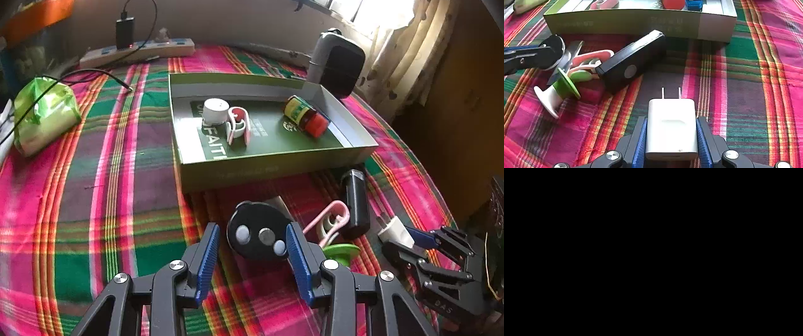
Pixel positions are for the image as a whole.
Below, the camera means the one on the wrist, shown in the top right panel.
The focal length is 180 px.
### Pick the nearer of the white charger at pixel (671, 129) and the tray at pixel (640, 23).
the white charger

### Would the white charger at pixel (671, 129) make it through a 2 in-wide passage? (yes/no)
yes

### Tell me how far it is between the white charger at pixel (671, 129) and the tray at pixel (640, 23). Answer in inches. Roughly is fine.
about 5 in

